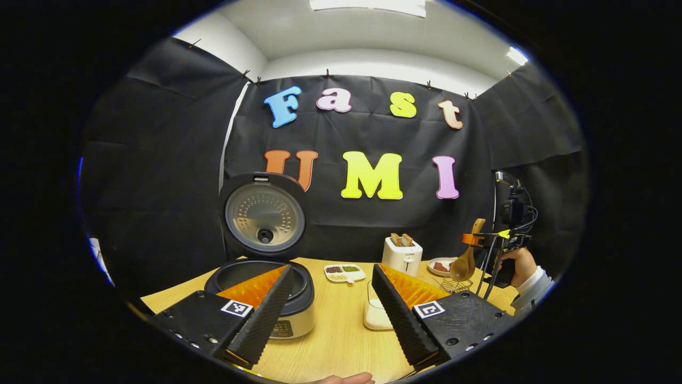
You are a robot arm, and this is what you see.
| closest to lens, the white rice container at pixel (375, 316) or the white toaster at pixel (402, 255) | the white rice container |
| the spot at (392, 94) minus the small divided dish at pixel (344, 272) depth | 0.27 meters |
| depth of the spot at (400, 185) | 0.84 meters |
| distance from camera to the spot at (366, 206) | 0.83 meters |
| measured distance the small divided dish at pixel (344, 272) to the white rice container at pixel (375, 316) | 0.30 meters |
| the spot at (332, 69) depth from viewpoint | 0.91 meters |
| the spot at (388, 103) range from camera | 0.86 meters |
